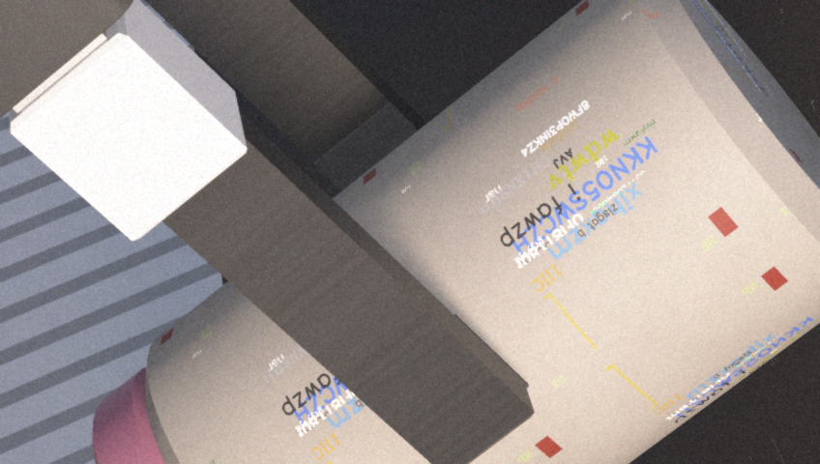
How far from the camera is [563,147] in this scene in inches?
20.00

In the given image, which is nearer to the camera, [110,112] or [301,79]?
[110,112]

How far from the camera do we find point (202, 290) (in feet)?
7.371

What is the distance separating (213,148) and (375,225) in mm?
83

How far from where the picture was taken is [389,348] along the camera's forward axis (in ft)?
1.602

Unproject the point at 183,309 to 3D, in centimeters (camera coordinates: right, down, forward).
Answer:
(-18.9, 6.5, 223.1)

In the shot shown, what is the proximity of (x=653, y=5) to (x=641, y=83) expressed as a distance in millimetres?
18

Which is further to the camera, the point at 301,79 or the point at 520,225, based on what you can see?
the point at 301,79

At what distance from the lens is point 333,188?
37.59 inches

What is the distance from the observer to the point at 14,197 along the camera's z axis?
2341mm

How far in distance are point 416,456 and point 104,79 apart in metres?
0.118

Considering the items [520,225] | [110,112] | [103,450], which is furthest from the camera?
[103,450]

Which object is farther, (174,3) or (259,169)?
(174,3)

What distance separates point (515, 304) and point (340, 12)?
1.268ft

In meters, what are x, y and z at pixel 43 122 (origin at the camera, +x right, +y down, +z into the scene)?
(-0.060, -0.018, 0.440)

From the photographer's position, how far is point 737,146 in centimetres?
49.7

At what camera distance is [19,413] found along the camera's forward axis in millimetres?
2151

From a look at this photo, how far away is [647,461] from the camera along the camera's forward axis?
2.637ft

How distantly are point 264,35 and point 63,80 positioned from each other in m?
0.121

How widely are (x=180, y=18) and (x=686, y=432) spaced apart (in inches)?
10.83

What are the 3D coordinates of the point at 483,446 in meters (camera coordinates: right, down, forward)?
(0.014, 0.040, 0.504)

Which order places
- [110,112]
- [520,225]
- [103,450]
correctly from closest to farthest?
[110,112], [520,225], [103,450]

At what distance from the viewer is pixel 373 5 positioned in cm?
85.6
